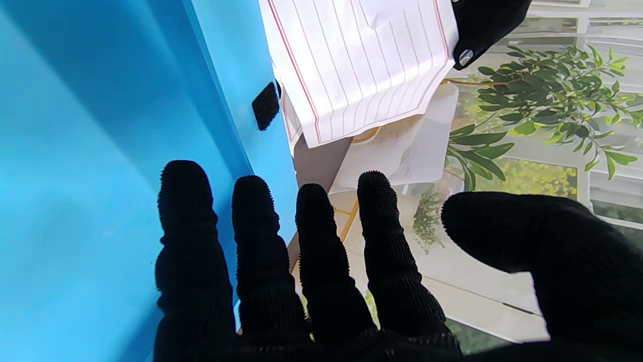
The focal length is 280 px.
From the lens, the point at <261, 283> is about 8.8 cm away.
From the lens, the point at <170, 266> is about 7.7 cm away.
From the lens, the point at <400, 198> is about 53.6 cm away.
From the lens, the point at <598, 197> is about 45.2 cm away.
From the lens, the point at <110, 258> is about 16.1 cm away.
